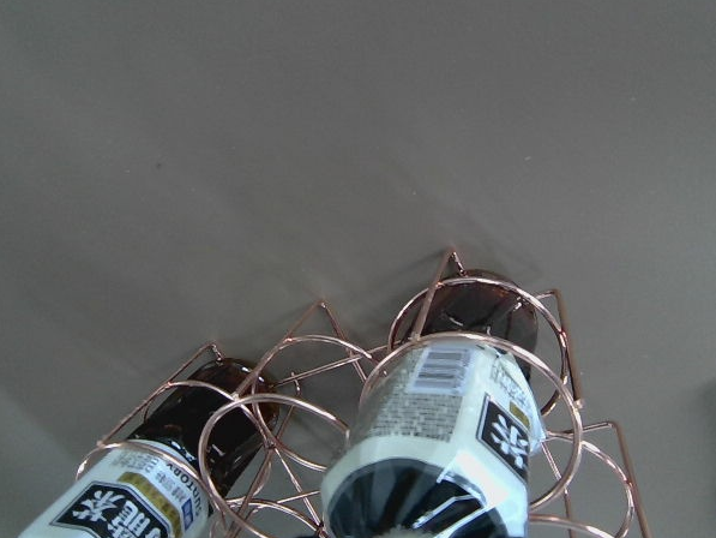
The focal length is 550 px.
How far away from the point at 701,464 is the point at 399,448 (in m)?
0.30

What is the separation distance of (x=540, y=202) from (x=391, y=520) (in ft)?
0.64

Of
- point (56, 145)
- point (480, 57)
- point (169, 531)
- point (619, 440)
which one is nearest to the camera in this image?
point (169, 531)

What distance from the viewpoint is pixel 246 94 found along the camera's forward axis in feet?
0.94

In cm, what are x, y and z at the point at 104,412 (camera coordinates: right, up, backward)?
(-19.3, -10.9, -42.6)

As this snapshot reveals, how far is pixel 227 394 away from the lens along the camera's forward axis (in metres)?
0.32

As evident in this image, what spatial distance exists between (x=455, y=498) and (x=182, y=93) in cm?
24.0

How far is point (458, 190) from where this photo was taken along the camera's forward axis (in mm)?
294

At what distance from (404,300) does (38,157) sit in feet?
0.76

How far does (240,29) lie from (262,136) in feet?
0.17

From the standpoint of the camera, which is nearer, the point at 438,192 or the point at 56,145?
the point at 438,192

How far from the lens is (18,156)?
1.065ft

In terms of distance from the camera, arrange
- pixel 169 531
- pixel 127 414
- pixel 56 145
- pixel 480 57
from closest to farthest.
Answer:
1. pixel 169 531
2. pixel 480 57
3. pixel 56 145
4. pixel 127 414

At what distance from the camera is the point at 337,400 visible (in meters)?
0.38

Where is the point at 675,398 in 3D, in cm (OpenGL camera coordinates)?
(19.4, -7.9, -33.9)

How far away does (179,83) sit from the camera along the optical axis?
0.29 metres

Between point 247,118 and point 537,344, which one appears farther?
point 537,344

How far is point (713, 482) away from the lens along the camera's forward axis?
14.50 inches

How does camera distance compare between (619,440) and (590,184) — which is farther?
(619,440)

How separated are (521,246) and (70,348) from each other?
0.32 meters

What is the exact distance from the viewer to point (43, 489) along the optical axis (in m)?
0.49

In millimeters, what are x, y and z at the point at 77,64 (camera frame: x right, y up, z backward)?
(-148, 108, -291)

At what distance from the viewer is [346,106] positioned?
0.28 m
